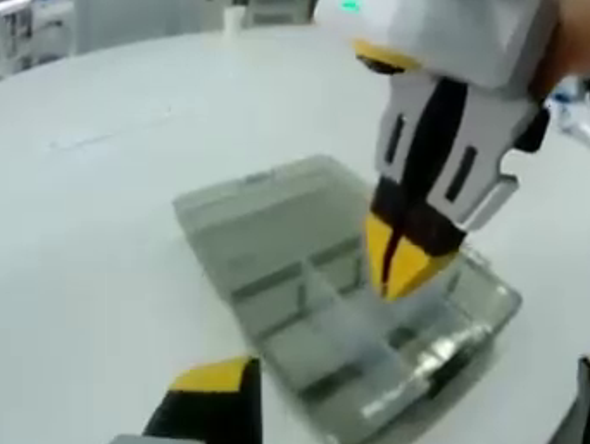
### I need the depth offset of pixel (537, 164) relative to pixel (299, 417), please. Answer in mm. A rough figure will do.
about 263 millimetres

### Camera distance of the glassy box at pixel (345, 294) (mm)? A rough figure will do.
about 281 millimetres

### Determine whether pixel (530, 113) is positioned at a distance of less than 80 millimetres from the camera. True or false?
false

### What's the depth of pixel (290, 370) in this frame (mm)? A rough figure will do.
about 229 millimetres

